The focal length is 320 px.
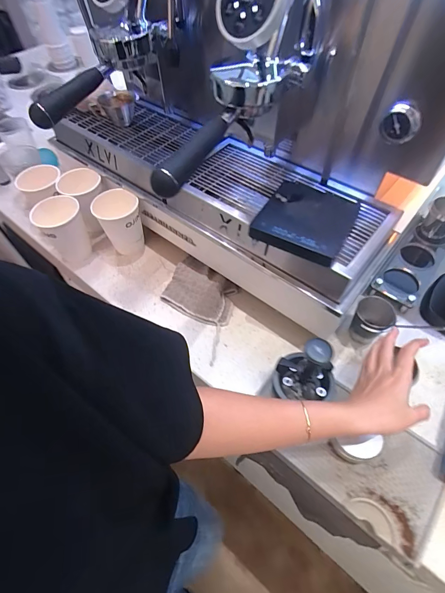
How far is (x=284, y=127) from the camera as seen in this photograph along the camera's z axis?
1.709 ft

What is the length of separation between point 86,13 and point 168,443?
2.100 ft

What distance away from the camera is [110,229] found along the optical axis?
0.618 m

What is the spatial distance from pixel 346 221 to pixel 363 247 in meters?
0.044

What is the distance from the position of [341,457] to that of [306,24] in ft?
1.891

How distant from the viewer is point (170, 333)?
345mm

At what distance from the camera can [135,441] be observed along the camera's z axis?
0.760 ft

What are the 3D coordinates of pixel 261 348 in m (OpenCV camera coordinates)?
(0.066, 0.088, 0.544)

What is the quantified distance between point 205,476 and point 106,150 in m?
1.007

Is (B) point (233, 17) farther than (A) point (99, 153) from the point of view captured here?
No

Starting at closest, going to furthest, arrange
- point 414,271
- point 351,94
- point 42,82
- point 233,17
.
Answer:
1. point 233,17
2. point 351,94
3. point 414,271
4. point 42,82

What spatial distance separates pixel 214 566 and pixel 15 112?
1.546 meters

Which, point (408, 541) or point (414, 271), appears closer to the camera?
point (408, 541)

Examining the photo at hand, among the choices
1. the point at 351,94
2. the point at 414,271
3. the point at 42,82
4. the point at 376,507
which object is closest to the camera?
the point at 376,507

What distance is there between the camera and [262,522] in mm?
1007

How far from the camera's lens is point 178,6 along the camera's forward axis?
47.5 centimetres

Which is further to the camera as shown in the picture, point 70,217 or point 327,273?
point 70,217

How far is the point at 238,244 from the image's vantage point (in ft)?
1.676

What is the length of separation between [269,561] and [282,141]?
3.734 feet

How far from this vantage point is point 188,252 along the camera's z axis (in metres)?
0.627

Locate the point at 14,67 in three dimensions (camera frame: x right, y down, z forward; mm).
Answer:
(-784, -863, 1208)

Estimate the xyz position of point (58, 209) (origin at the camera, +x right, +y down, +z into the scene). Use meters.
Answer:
(-0.307, -0.162, 0.600)

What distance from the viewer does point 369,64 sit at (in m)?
0.476
